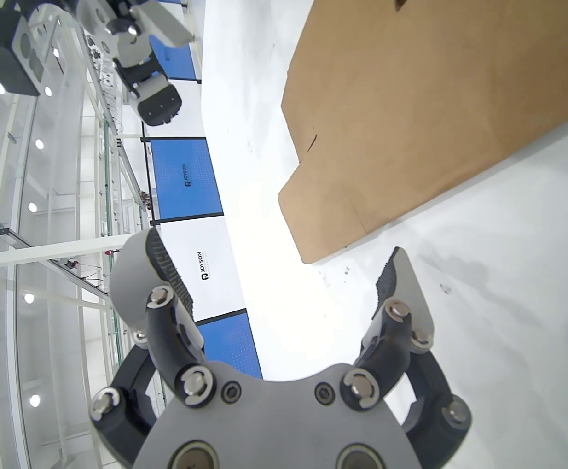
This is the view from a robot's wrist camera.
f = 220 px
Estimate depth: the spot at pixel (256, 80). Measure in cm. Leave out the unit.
28.7

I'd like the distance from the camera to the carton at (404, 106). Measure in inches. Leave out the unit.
4.4

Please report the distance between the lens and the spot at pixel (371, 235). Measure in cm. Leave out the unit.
15.5

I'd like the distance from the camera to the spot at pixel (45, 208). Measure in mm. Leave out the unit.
4237

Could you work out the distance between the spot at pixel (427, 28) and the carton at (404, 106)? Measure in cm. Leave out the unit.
3.3

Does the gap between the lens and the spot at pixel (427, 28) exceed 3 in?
Yep

